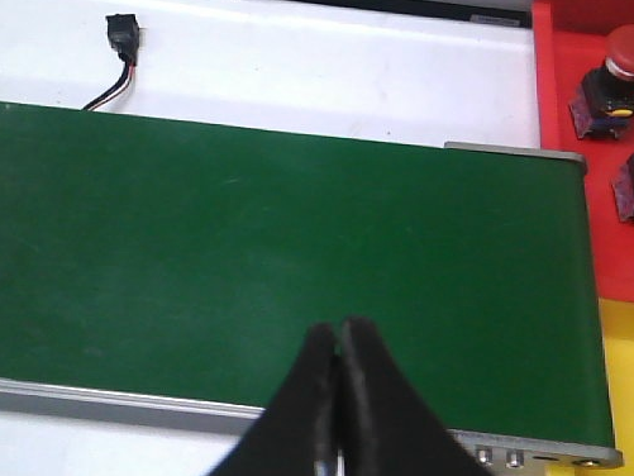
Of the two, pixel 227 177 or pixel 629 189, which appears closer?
pixel 227 177

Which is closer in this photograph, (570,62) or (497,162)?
(497,162)

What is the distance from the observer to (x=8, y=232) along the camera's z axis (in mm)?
311

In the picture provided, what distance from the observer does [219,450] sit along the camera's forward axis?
13.12 inches

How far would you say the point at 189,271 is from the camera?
0.303 meters

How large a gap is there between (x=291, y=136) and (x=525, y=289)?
0.476 feet

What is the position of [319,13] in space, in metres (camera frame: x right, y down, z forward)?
(0.002, -0.174, 0.475)

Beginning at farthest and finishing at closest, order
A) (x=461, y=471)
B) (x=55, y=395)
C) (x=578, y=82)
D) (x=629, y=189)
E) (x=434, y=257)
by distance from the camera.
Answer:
(x=578, y=82) > (x=629, y=189) > (x=434, y=257) > (x=55, y=395) > (x=461, y=471)

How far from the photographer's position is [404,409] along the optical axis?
83 mm

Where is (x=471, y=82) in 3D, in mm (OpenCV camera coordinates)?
(113, -113, 447)

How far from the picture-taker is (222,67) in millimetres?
448

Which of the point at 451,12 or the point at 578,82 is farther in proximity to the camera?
the point at 451,12

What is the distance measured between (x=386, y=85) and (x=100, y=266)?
24.2 centimetres

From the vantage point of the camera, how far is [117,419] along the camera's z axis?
0.325m

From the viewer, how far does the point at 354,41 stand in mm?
462

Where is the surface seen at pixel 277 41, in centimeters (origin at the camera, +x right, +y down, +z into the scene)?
(-2.9, -14.7, 46.1)

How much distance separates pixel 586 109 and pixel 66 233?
1.064 ft

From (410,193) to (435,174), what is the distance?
19 mm

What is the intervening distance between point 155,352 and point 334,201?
11.3 centimetres

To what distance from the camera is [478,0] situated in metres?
0.467

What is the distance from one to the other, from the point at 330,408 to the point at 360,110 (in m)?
0.367

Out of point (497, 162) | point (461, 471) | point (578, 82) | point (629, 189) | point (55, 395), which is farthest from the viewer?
point (578, 82)

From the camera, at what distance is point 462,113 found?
434 mm
